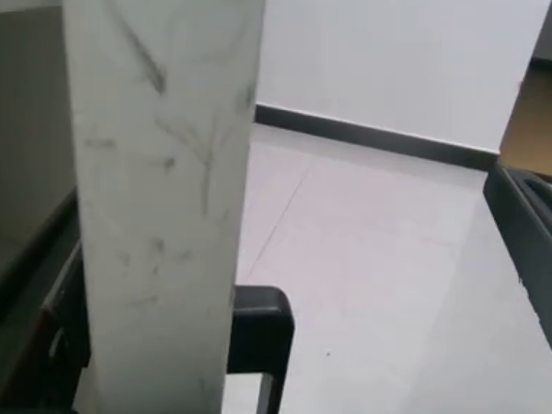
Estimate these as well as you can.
The spot at (358, 78) appears at a camera distance of 153 cm.
The distance between the lens and the dark baseboard at (374, 138) is 160 cm.
Measured in 3D, the distance from the spot at (433, 132) to the spot at (500, 183) is 154 cm.
Between the dark baseboard at (374, 138) and the spot at (332, 131), the distance is 14 cm.
In this photo, of the spot at (374, 58) and the spot at (500, 183), the one closer to the camera is the spot at (500, 183).
Along the camera's viewing axis, the spot at (332, 131) is 161 cm out.
The camera is separated from the spot at (433, 132) by 156 cm.
